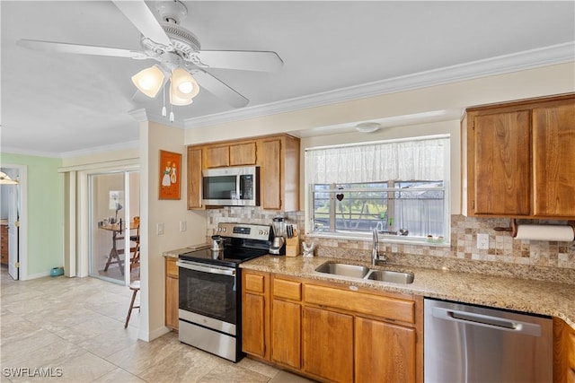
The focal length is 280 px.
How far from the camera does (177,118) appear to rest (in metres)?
3.10

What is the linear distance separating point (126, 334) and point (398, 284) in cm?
292

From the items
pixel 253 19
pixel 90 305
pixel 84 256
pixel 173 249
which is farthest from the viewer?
pixel 84 256

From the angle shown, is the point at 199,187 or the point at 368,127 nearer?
the point at 368,127

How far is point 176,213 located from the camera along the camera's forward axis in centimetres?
317

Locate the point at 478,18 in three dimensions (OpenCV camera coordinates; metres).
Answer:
(0.97, -0.88, 1.41)

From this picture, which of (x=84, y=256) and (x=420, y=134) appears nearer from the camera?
(x=420, y=134)

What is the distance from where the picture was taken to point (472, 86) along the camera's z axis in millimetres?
1951

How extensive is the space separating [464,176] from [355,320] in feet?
4.46

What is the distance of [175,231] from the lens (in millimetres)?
3164

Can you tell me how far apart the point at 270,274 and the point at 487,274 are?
170 centimetres

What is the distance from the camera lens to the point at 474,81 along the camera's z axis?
1.94 metres

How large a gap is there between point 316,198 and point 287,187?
1.42ft

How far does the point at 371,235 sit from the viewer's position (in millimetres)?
2721

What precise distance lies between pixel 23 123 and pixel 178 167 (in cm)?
188

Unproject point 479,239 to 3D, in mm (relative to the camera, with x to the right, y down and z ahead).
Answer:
(1511, 382, 2195)

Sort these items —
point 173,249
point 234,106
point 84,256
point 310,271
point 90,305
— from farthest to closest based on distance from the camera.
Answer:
point 84,256
point 90,305
point 173,249
point 310,271
point 234,106

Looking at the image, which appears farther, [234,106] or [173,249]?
[173,249]

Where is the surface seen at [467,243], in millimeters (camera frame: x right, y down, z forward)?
(1447, 419, 2238)

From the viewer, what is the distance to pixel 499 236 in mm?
2135

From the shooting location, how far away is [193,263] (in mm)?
2717

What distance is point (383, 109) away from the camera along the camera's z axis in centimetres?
224

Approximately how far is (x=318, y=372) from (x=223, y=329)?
93cm
